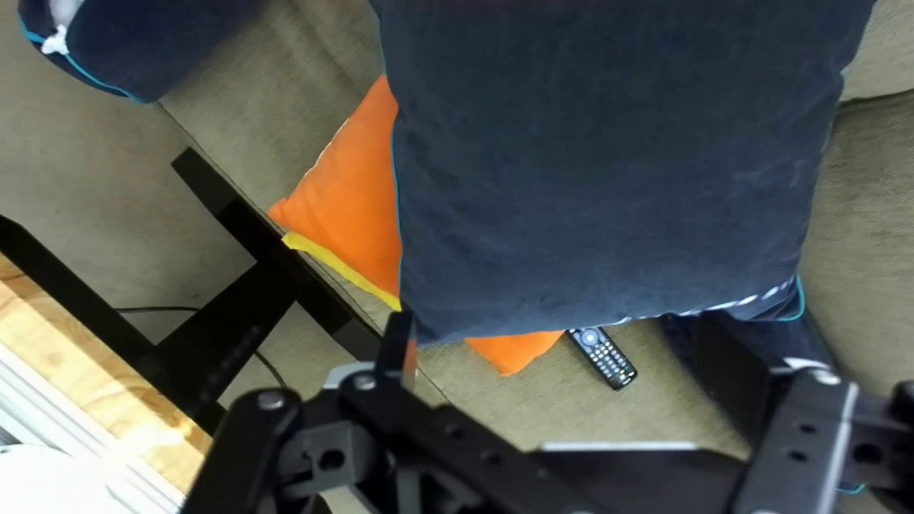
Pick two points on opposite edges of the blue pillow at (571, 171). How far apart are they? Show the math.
Physical size ≈ 35.5 cm
Edge pixels: (395, 171), (817, 171)
Apparent size = 817 - 395 = 422 px
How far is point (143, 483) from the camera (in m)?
0.55
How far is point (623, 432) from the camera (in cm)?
86.9
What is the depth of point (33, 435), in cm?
51.9
